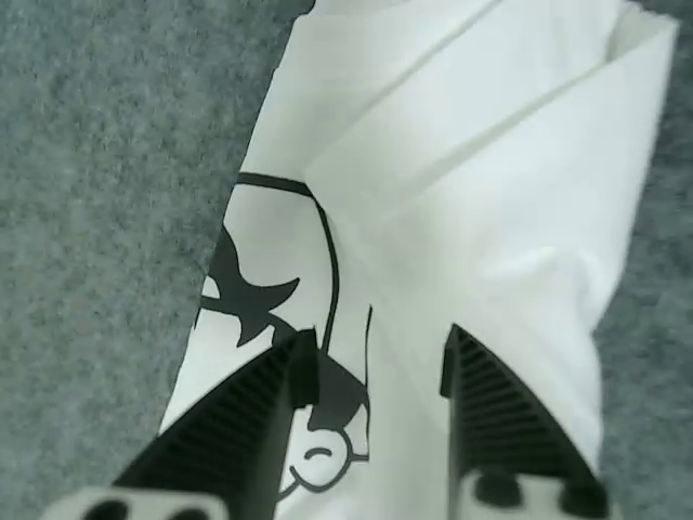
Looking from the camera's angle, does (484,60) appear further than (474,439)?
Yes

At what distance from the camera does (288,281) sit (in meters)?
0.191

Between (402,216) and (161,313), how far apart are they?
0.112 m

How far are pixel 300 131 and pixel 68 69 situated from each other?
0.115 metres

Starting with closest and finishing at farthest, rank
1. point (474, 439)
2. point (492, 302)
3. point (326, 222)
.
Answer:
1. point (474, 439)
2. point (492, 302)
3. point (326, 222)

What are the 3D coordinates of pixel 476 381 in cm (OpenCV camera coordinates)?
(2.8, 2.6, 10.4)

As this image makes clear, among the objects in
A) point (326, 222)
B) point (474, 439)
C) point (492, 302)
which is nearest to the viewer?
point (474, 439)

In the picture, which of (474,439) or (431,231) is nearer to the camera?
(474,439)

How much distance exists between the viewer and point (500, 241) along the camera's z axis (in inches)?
6.19

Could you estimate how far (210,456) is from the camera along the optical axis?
0.087 meters

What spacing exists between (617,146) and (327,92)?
10.2 centimetres

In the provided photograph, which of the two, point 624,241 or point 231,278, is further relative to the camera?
point 231,278

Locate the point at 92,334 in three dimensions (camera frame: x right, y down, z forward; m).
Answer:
(-0.111, 0.032, 0.217)

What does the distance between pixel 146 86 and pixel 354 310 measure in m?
0.130

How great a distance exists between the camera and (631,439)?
0.165 metres

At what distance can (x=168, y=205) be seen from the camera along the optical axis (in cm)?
20.7

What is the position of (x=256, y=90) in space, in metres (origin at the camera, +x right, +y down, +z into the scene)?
(-0.036, -0.068, 0.196)

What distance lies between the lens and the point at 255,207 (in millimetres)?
194

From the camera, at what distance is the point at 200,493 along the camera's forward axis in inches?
3.12

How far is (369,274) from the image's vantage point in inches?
7.12

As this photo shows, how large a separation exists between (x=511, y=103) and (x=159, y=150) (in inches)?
5.55

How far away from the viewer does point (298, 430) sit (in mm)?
192

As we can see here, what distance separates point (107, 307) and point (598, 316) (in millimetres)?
194
